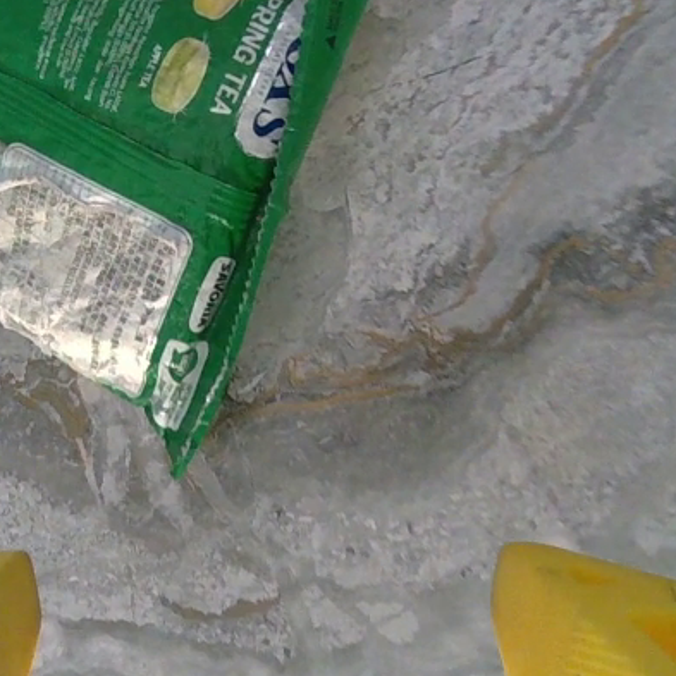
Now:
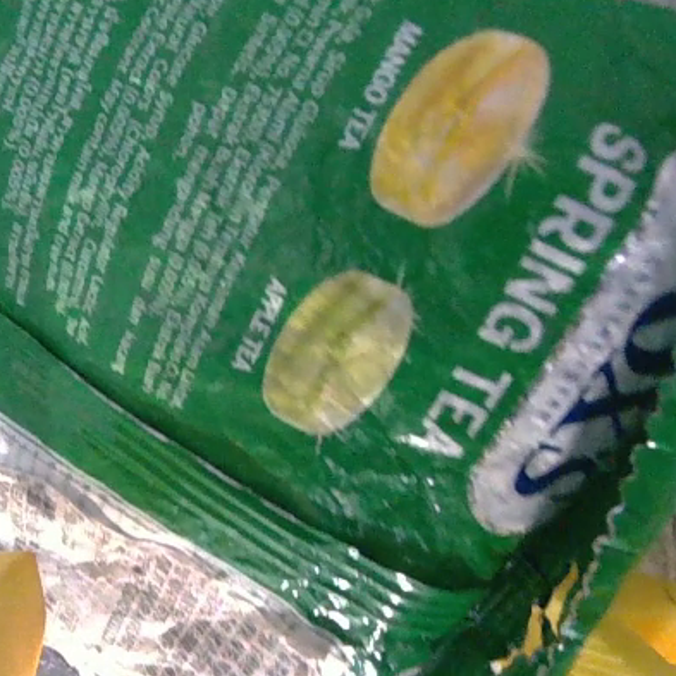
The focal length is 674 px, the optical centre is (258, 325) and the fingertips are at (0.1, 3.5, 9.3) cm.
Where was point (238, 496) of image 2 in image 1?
[141, 153]
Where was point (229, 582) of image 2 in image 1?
[134, 214]
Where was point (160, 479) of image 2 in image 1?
[104, 155]
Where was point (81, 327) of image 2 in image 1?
[72, 81]
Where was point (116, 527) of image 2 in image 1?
[78, 199]
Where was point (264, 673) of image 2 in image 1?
[150, 269]
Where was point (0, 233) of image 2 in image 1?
[36, 42]
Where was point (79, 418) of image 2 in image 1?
[65, 132]
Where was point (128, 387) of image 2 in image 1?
[91, 107]
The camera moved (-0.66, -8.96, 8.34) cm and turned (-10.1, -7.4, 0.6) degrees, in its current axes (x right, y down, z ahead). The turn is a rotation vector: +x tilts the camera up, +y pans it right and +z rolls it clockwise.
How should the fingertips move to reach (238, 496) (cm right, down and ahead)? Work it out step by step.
Match in image 1: (141, 153)
Lens distortion: small
Without the rotation = (141, 153) rotated by (10.1, 7.4, -0.6) degrees = (222, 23)
Shift in y = 23 − 496 = -473 px
Pixels from centre = 23 − 325 = -302 px
Depth = (focal length × move down − pixels from centre × move ahead) / shift = (674 × (-8.96) − (-302) × 8.34) / (-473) = (-6039.04 − (-2518.68)) / (-473) = -3520.36 / (-473) = 7.4 cm
Right of the camera = (x − centre x) × depth / focal length = (238 − 258) × 7.4 / 674 = -0.2 cm
Down from the camera = (y − centre y) × depth / focal length = (496 − 325) × 7.4 / 674 = 1.9 cm
From the fingertips = (right, down, depth) − fingertips = (-0.2, 1.9, 7.4) − (0.1, 3.5, 9.3) = (-0.3, -1.6, -1.9) cm
Would the fingertips close on that exact spot? no
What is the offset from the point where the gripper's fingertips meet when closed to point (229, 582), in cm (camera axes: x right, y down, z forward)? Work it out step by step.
Match in image 1: (134, 214)
Lens distortion: small
Without the rotation = (134, 214) rotated by (10.1, 7.4, -0.6) degrees = (217, 91)
Shift in y = 91 − 582 = -491 px
Pixels from centre = 91 − 325 = -234 px
Depth = (focal length × move down − pixels from centre × move ahead) / shift = (674 × (-8.96) − (-234) × 8.34) / (-491) = (-6039.04 − (-1951.56)) / (-491) = -4087.48 / (-491) = 8.3 cm
Right of the camera = (x − centre x) × depth / focal length = (229 − 258) × 8.3 / 674 = -0.4 cm
Down from the camera = (y − centre y) × depth / focal length = (582 − 325) × 8.3 / 674 = 3.2 cm
From the fingertips = (right, down, depth) − fingertips = (-0.4, 3.2, 8.3) − (0.1, 3.5, 9.3) = (-0.5, -0.3, -1.0) cm
Would the fingertips close on that exact spot? yes
